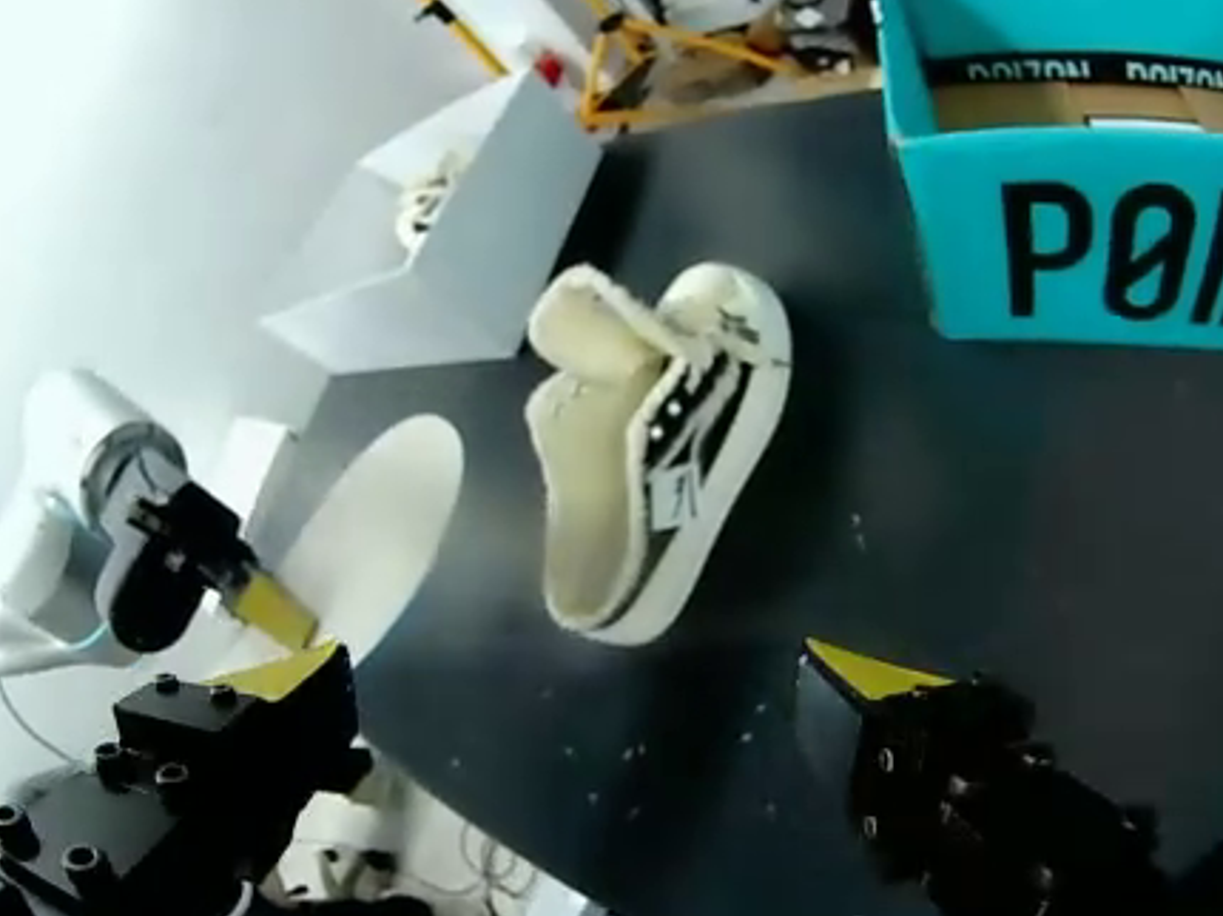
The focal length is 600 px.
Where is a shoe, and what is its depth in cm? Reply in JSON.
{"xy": [661, 408], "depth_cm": 31.1}
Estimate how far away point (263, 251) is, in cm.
148.3
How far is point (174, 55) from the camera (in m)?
1.14
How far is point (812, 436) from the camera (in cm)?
35.0
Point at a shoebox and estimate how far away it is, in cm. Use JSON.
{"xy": [362, 302], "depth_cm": 54.9}
